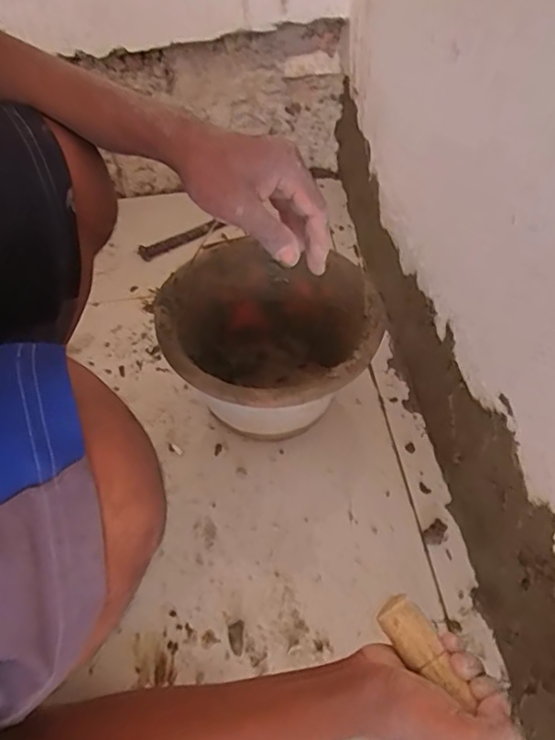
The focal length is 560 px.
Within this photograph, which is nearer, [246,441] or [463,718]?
[463,718]

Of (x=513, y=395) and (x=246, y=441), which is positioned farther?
(x=246, y=441)

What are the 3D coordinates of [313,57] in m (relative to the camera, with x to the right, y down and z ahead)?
(0.061, -0.528, 0.945)

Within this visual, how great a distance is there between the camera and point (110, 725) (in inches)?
14.30

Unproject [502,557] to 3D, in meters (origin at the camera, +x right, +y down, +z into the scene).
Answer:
(0.218, 0.182, 0.544)

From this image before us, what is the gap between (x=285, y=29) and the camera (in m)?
0.912

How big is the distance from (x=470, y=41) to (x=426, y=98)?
0.102 metres

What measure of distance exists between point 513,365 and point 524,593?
0.209 metres

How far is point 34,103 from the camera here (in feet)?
1.337

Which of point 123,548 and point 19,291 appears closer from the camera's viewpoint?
point 123,548

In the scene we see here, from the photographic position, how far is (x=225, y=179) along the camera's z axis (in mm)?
398

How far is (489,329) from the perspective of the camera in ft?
1.685

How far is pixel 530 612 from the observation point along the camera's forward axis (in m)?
0.493

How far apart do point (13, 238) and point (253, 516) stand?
394mm

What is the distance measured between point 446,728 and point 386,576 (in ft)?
0.769

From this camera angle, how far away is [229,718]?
0.373 meters

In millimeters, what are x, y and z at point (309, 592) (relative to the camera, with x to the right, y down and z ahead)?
(33, 234, 591)

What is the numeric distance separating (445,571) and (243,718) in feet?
0.994

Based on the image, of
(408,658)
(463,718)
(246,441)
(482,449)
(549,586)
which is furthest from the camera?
(246,441)

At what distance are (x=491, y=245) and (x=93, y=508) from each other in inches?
15.56

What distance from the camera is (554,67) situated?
381 millimetres

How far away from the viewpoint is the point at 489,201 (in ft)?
1.608

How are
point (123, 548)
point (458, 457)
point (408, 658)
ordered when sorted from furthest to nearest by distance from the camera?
point (458, 457)
point (408, 658)
point (123, 548)
